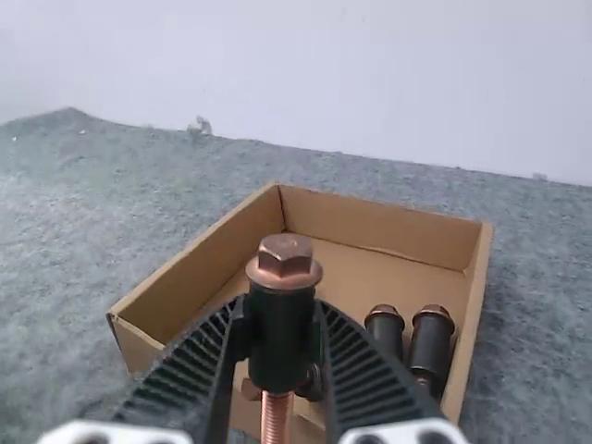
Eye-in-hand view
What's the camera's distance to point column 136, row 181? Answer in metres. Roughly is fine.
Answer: 0.41
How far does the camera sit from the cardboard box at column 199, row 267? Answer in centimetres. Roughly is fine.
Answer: 23
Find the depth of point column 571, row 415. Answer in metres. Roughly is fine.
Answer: 0.18
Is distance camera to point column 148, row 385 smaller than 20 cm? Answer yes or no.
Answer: yes
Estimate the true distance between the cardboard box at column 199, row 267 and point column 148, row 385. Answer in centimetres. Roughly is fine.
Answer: 16
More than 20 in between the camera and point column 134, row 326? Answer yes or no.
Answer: no
